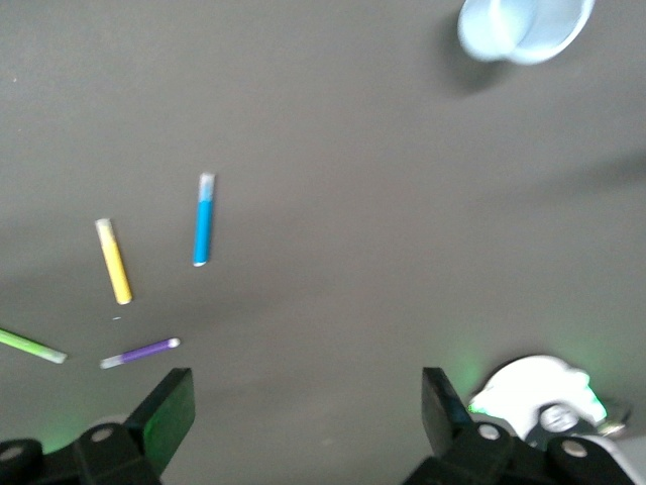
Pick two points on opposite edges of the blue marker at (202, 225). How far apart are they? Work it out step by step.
True size ≈ 13.6 cm
Endpoints: (200, 266), (207, 172)
Size in the image = sqrt((207 - 200)^2 + (266 - 172)^2) = 94 px
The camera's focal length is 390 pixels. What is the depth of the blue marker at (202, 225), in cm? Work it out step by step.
Depth = focal length * true size / size in the image = 390 * 13.6 / 94 = 56.4 cm
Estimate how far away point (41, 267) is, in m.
0.565
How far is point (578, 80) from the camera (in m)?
0.467
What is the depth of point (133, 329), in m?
0.613
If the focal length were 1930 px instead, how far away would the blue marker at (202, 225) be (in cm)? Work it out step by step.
Depth = focal length * true size / size in the image = 1930 * 13.6 / 94 = 279.2 cm
